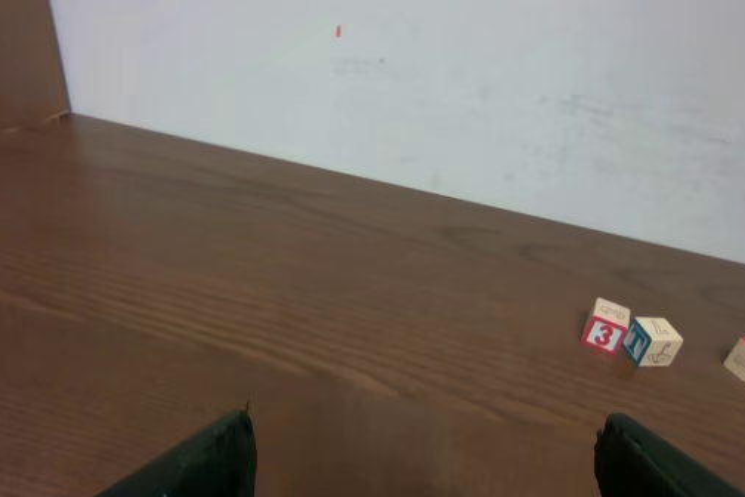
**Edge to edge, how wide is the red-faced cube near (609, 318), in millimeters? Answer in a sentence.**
The real width of the red-faced cube near (609, 318) is roughly 30 millimeters.

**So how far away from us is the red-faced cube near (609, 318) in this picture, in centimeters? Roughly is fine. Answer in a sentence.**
Looking through the camera, the red-faced cube near (609, 318) is about 39 centimeters away.

